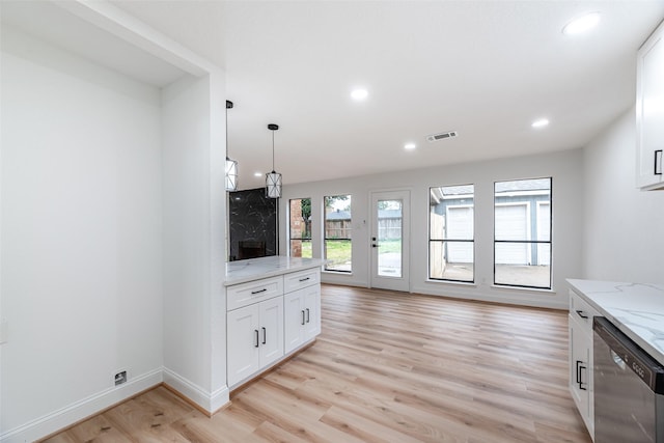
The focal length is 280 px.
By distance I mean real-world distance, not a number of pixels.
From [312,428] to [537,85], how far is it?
3.06 meters

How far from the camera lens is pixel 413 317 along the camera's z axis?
4016 millimetres

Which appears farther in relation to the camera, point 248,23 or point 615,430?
point 248,23

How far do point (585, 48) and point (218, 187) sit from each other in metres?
2.60

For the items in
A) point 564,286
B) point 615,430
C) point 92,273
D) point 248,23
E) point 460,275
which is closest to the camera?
point 615,430

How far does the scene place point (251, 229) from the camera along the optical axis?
709cm

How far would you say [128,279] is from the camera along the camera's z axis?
7.07ft

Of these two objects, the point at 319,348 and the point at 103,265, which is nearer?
the point at 103,265

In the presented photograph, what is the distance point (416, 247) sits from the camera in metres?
5.56

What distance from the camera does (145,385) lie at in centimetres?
223

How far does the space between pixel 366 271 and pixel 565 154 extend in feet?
13.0

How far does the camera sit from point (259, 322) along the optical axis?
242 cm

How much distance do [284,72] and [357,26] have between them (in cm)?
70

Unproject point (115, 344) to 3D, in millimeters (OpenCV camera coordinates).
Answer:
(-1596, 911, 2076)

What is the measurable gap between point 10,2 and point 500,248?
19.5 ft

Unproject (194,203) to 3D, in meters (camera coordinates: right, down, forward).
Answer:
(-1.01, -0.13, 2.07)

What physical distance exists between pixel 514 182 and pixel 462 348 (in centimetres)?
319

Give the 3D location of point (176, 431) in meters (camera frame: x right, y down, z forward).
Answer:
(-1.00, 1.35, 1.81)

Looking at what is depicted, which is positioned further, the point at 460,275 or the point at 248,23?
the point at 460,275

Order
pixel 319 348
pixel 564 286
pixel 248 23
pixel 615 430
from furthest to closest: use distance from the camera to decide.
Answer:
1. pixel 564 286
2. pixel 319 348
3. pixel 248 23
4. pixel 615 430

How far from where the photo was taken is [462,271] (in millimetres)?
5242

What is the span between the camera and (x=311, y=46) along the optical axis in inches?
69.9

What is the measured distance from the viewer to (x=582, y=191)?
421 centimetres
